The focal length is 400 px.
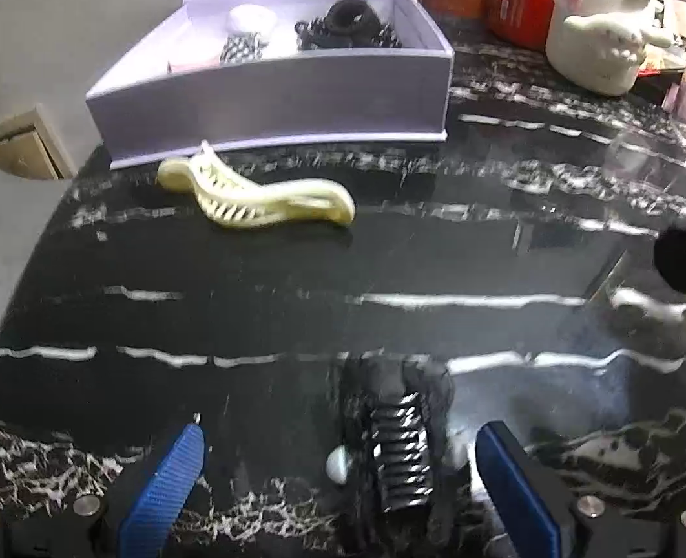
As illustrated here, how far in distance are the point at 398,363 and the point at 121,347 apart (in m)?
0.120

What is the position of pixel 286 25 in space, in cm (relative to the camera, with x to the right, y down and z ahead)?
(-5.8, -26.7, 35.2)

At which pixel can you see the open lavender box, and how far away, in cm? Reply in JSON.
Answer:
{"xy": [289, 92], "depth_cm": 20.6}

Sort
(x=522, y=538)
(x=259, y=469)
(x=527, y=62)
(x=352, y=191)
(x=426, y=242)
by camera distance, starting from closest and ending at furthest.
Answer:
(x=522, y=538)
(x=259, y=469)
(x=426, y=242)
(x=352, y=191)
(x=527, y=62)

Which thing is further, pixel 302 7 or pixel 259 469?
pixel 302 7

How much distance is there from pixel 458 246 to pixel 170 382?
0.140 meters

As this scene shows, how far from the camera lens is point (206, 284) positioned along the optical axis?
17.3 cm

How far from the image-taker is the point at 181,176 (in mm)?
199

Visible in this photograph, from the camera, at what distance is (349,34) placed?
291 mm

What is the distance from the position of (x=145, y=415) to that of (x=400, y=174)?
17.4cm

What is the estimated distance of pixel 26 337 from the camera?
0.521ft

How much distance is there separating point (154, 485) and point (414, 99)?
0.723 ft

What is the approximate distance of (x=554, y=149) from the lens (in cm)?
23.2

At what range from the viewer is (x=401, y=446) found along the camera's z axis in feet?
0.344

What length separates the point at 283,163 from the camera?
0.729 feet

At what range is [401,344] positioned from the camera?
0.152 meters

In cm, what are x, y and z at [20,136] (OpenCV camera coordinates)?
(-71.6, -33.9, 62.8)

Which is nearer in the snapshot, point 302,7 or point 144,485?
point 144,485

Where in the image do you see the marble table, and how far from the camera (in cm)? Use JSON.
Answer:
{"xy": [289, 260], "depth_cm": 17.8}
